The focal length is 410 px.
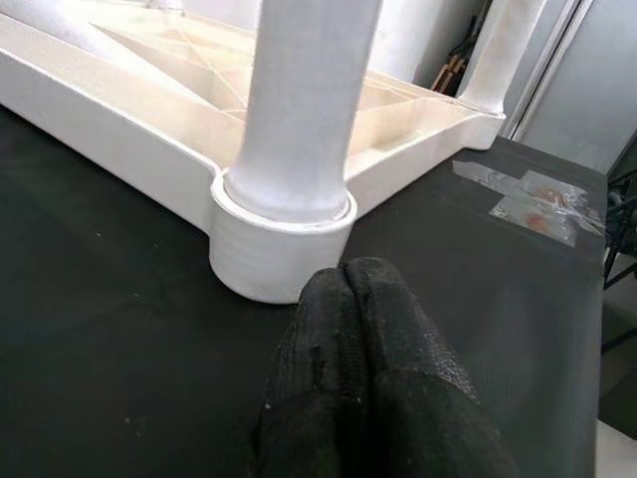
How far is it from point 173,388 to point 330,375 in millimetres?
85

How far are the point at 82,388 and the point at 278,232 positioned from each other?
0.07 m

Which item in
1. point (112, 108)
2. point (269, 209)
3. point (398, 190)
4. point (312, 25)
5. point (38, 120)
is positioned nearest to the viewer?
point (312, 25)

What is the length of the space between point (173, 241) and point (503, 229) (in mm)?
218

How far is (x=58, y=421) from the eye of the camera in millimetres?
111

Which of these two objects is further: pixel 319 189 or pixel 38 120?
pixel 38 120

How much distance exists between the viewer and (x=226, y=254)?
14.9cm

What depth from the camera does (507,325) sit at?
0.19 metres

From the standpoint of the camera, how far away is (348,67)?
11.8 centimetres

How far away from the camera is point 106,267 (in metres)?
0.16

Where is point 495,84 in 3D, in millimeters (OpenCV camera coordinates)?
(171, -155, 402)

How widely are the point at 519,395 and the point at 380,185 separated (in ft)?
0.44

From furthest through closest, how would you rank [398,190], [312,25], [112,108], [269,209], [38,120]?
[398,190]
[38,120]
[112,108]
[269,209]
[312,25]

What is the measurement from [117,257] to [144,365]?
5.6 cm

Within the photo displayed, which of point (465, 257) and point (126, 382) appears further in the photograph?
point (465, 257)

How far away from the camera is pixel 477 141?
420mm

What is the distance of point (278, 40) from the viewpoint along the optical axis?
0.372 feet

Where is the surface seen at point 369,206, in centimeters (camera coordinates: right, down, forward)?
(2.8, -2.0, 24.5)

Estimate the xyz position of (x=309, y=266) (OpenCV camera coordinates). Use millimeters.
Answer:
(-5, 10, 149)

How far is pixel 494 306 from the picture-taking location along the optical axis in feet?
0.66

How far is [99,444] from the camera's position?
0.11 meters

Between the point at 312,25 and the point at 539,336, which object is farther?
the point at 539,336

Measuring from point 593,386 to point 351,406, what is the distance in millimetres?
154
